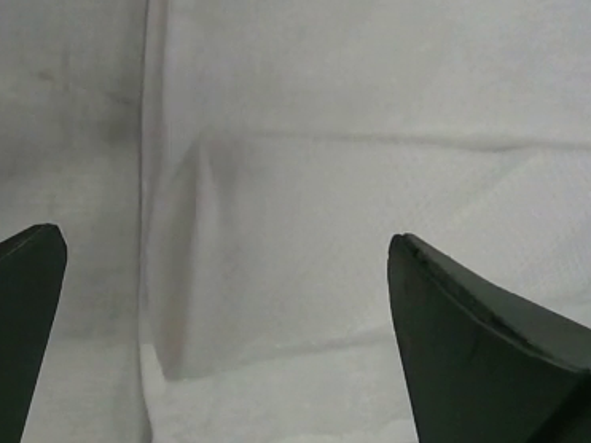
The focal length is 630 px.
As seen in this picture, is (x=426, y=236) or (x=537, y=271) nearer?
(x=426, y=236)

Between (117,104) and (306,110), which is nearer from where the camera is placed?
(117,104)

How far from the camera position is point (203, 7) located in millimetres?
192

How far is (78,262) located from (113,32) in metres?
0.08

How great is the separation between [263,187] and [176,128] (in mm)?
40

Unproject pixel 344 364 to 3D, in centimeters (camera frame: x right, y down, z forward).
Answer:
(2.1, 6.1, 27.8)

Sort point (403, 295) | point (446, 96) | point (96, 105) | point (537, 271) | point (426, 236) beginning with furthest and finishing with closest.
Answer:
point (537, 271) > point (426, 236) > point (446, 96) > point (96, 105) > point (403, 295)

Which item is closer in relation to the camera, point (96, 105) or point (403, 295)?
point (403, 295)

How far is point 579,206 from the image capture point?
0.972ft

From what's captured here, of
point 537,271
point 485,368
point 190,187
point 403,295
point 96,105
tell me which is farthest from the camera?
point 537,271

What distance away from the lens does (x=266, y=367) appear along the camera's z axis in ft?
0.85

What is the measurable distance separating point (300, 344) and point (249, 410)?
0.04 meters

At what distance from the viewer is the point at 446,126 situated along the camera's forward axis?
0.24m

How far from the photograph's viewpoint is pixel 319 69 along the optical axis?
0.702ft

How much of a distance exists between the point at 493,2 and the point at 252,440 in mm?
199

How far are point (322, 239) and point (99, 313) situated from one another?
0.09 m

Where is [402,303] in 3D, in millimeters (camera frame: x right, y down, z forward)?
(23, 17, 140)

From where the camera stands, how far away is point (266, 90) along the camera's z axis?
0.691ft

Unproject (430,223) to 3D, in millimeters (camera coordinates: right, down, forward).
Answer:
(55, 0, 262)

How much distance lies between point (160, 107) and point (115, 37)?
27 millimetres

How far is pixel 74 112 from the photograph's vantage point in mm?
189

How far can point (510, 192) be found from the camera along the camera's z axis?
27.3 centimetres

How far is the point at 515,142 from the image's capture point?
26.3 centimetres
